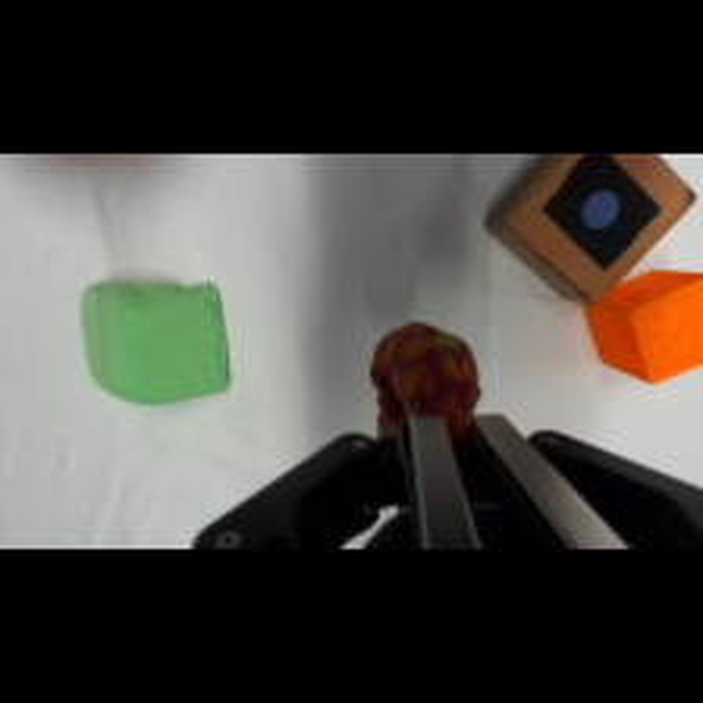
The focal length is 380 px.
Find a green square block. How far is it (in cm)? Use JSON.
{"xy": [149, 346], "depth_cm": 26.1}
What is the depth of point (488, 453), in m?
0.106
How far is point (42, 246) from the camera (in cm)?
28.1
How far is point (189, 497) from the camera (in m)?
0.332
